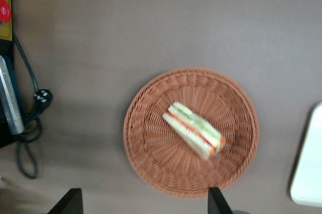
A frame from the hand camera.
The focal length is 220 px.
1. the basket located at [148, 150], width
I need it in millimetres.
~294 mm
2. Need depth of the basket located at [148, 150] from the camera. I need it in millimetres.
~521 mm
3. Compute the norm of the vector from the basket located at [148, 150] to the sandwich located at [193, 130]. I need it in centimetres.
~14.7 cm
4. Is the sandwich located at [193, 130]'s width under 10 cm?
yep
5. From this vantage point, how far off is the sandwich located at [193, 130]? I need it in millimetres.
~428 mm
